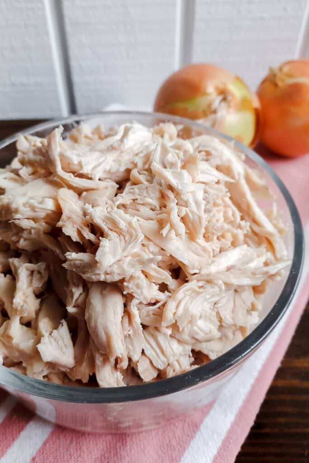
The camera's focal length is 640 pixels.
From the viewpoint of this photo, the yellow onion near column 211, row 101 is 0.496 metres away.
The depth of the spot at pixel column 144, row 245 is 0.351 metres.
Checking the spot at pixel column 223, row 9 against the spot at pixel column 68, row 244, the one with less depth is the spot at pixel column 68, row 244.
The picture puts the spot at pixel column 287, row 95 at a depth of 0.504 metres.
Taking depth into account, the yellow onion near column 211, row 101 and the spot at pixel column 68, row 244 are 0.203 metres apart.
